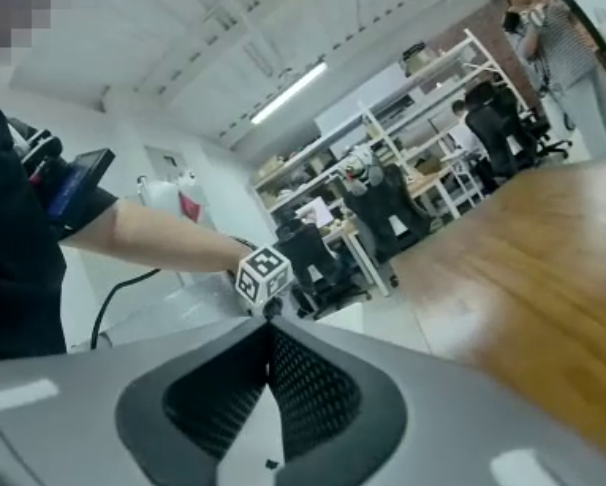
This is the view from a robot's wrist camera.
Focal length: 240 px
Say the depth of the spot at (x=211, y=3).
Approximately 1.22 meters.
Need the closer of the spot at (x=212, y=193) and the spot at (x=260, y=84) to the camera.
The spot at (x=212, y=193).
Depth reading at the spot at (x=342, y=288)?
Approximately 2.64 meters.
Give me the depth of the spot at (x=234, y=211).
Approximately 2.72 meters.
